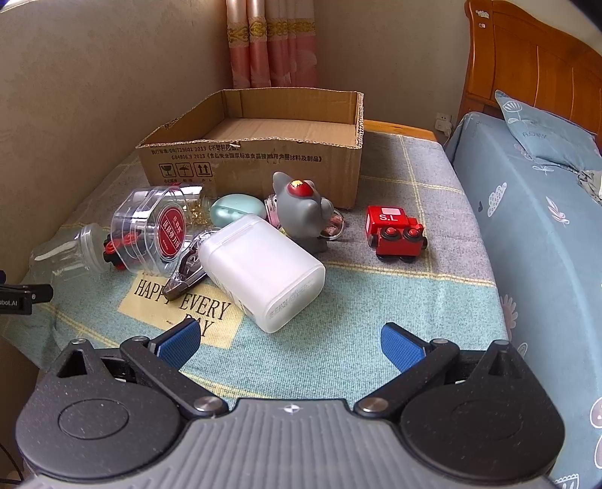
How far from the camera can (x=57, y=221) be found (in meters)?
0.320

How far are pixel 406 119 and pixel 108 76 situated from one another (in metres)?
1.360

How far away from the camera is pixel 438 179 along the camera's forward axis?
1.125 feet

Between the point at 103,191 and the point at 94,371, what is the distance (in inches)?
15.96

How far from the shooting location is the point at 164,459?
0.037m

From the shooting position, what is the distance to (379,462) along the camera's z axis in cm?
3.9

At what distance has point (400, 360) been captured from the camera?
109mm

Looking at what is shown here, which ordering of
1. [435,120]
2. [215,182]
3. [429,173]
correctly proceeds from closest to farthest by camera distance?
[215,182]
[429,173]
[435,120]

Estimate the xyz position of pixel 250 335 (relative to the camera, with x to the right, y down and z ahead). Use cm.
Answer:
(-3.1, 5.8, 20.4)

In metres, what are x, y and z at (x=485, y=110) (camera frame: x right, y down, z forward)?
(0.881, -0.672, 0.908)

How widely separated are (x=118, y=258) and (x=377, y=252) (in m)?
0.247

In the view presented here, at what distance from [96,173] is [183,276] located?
329mm

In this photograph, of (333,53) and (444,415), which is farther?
(333,53)

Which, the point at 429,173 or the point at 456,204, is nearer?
the point at 456,204

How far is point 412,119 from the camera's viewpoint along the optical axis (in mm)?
1241

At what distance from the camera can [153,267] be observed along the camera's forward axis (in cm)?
21.9

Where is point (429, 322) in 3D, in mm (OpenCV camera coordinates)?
(112, 52, 203)

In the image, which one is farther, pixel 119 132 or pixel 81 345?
pixel 119 132

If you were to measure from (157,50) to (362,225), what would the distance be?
563 mm

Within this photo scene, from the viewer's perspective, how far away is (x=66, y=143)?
30.2 centimetres

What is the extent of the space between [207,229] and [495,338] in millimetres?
298

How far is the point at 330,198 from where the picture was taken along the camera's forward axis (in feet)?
0.930

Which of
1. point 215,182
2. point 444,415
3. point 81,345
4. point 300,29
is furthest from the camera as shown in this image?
point 300,29
